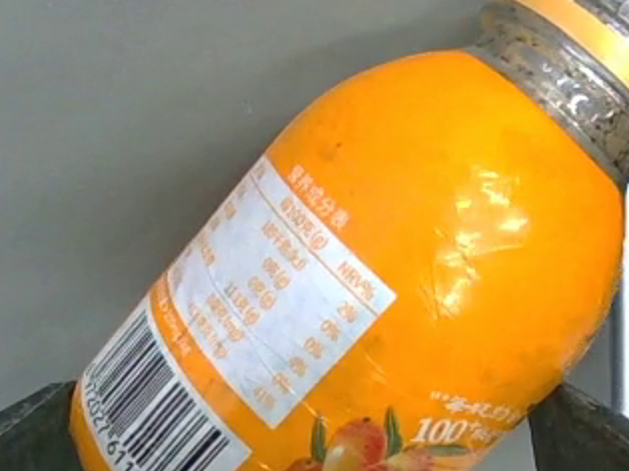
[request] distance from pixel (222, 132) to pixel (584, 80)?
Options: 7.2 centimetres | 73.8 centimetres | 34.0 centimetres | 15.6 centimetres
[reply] 7.2 centimetres
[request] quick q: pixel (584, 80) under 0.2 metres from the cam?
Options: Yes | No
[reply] Yes
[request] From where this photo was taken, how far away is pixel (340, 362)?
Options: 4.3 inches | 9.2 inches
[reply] 4.3 inches
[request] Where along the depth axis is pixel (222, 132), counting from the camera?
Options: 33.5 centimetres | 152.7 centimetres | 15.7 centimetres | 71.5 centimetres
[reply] 15.7 centimetres
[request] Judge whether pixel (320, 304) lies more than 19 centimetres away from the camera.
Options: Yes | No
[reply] No
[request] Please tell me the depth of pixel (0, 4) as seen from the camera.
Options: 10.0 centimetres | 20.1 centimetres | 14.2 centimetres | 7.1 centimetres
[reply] 14.2 centimetres
